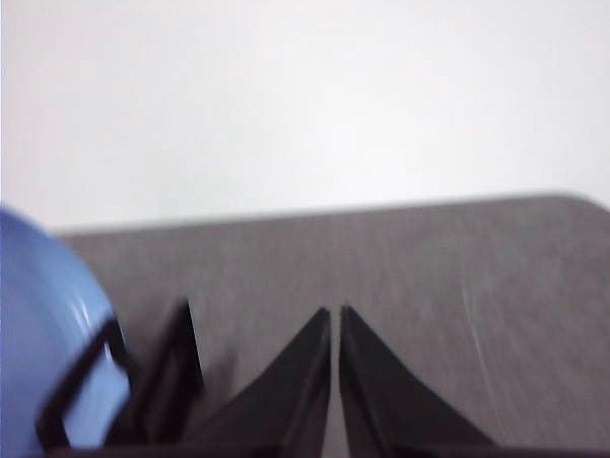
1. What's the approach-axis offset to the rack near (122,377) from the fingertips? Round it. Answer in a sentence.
Depth-wise, along the approach, the rack near (122,377) lies in front of the fingers by 7 in.
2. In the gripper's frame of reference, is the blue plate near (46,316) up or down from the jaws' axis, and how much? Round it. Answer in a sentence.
The up/down move of the end effector in its own frame that lines it up with the blue plate near (46,316) is 5 in down.
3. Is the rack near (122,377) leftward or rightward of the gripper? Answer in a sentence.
To reach the rack near (122,377), the hand has to go left.
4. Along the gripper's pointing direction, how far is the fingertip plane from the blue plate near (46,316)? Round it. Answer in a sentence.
In the gripper's forward direction, the gap from the tips to the blue plate near (46,316) measures 7 in.
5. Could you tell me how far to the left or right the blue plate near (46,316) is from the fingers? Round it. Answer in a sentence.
I need to move sideways to line up with the blue plate near (46,316), and the move is 8 in to the left.
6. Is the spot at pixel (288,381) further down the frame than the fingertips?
Yes.
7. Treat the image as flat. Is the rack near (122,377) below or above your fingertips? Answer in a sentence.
In the image, the rack near (122,377) is below the fingertips.
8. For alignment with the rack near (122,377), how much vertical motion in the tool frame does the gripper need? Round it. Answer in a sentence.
Relative to where the jaws point in the wrist view, the rack near (122,377) is 6 in down.
